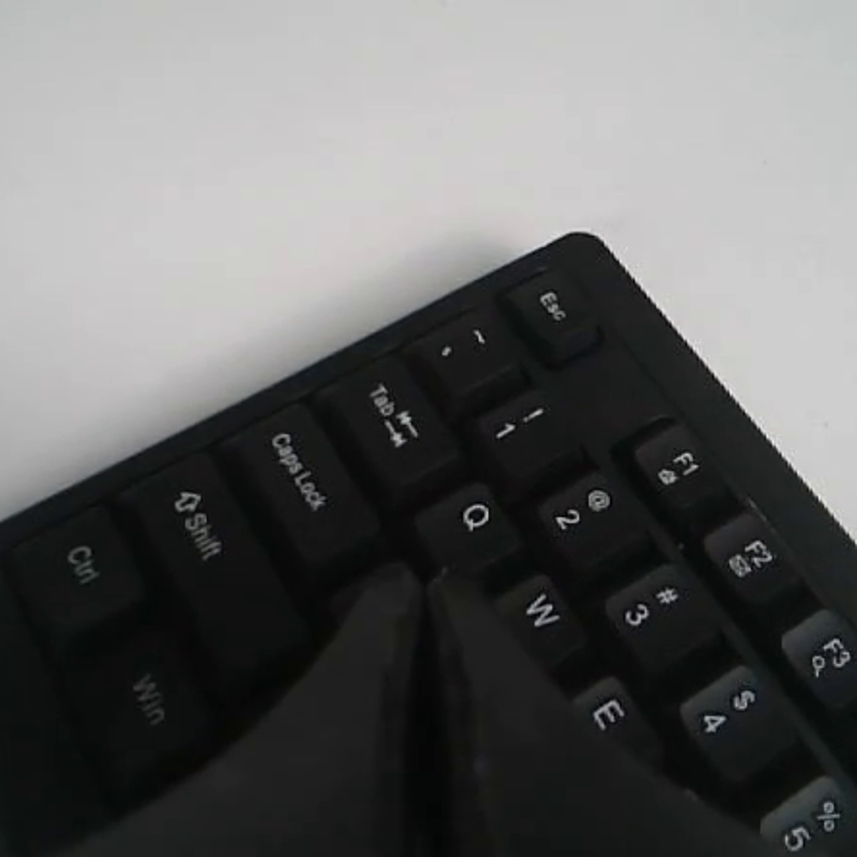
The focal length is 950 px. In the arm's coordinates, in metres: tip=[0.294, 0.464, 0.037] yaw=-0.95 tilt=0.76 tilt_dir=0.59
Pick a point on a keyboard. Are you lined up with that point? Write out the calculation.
Keyboard: pixel (529, 435)
Spot straight below the gripper: (401, 732)
Offset right in the picture ≈ 0.020 m
Offset up in the picture ≈ 0.048 m
Picture right, in the arm's axes = (cos(yaw), sin(yaw)) = (cos(-0.95), sin(-0.95)) = (0.582, -0.813)
Picture up, in the arm's axes = (-sin(yaw), cos(yaw)) = (0.813, 0.582)
Move = offset right × picture right + offset up × picture up = 0.020 × (0.582, -0.813) + 0.048 × (0.813, 0.582) = (0.051, 0.012) m
Goal = tip + move = (0.294, 0.464) + (0.051, 0.012) = (0.345, 0.476) m
Distance to move = √(0.051² + 0.012²) = 0.052 m
Lined up (within 0.02 m)? 0.052 ≥ 0.02, so no
